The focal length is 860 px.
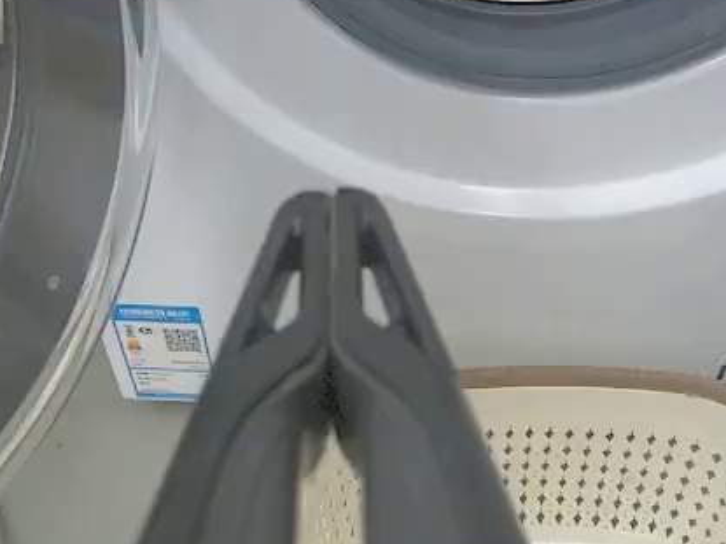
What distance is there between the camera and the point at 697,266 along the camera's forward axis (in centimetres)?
54.4

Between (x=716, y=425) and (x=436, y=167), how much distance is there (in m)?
0.232

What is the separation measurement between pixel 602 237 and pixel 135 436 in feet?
1.331

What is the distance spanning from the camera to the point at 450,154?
51.7cm

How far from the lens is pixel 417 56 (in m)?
0.475

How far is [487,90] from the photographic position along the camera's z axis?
0.486 metres

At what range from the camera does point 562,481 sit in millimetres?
603

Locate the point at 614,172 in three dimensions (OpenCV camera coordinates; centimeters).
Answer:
(15.2, -6.0, 51.4)

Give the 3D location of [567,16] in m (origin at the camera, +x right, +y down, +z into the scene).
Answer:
(0.121, -0.150, 0.494)

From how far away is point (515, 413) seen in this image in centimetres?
56.3

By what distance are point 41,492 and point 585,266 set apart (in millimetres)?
443

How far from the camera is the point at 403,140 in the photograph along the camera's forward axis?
513 millimetres

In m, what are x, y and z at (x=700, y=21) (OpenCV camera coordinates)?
(0.180, -0.133, 0.445)

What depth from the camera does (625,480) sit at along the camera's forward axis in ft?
1.947

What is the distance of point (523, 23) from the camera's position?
49.7 cm
